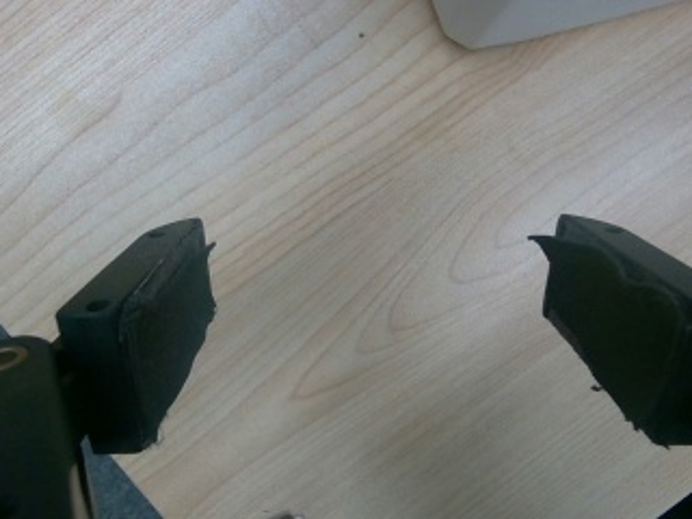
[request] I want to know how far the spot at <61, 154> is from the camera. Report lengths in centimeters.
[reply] 17.5 cm
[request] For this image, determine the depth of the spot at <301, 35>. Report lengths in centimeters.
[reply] 17.6 cm
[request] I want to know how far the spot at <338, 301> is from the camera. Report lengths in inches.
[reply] 7.2 in
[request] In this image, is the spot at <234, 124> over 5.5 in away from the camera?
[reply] yes
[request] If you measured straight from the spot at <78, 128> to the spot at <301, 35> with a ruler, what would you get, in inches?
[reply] 3.6 in
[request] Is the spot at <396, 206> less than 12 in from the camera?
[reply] yes
